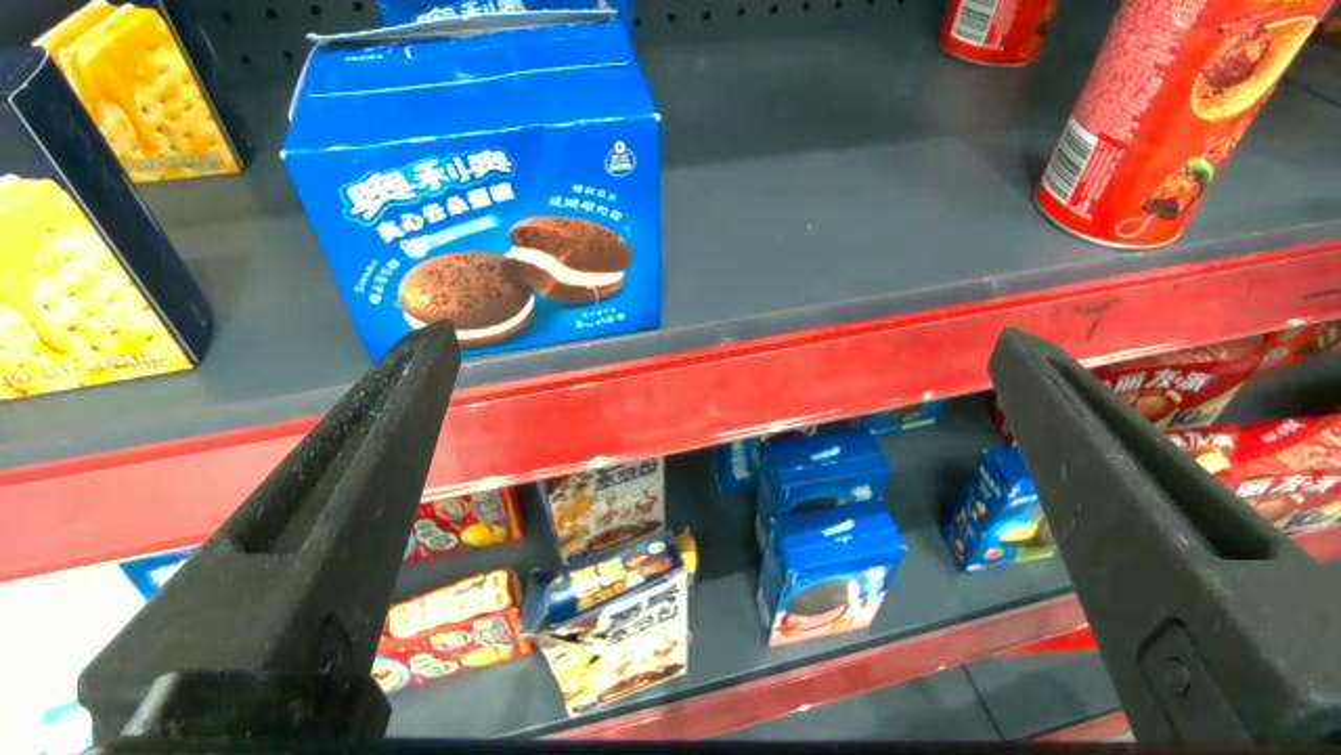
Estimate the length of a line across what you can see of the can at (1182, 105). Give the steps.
Real size ≈ 6.6 cm
Edges: (1101, 53), (1236, 141)
Apparent size = sqrt((1236 - 1101)^2 + (141 - 53)^2) = 161 px
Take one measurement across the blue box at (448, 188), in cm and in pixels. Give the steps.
Real size ≈ 10.8 cm
Edges: (304, 207), (658, 162)
Apparent size = sqrt((658 - 304)^2 + (207 - 162)^2) = 357 px
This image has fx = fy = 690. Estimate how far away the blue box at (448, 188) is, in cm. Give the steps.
Depth = focal length * real size / apparent size = 690 * 10.8 / 357 = 20.9 cm
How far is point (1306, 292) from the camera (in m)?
0.343
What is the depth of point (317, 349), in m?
0.266
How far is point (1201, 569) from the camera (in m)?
0.076
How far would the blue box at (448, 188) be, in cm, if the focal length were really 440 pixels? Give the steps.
Depth = focal length * real size / apparent size = 440 * 10.8 / 357 = 13.3 cm
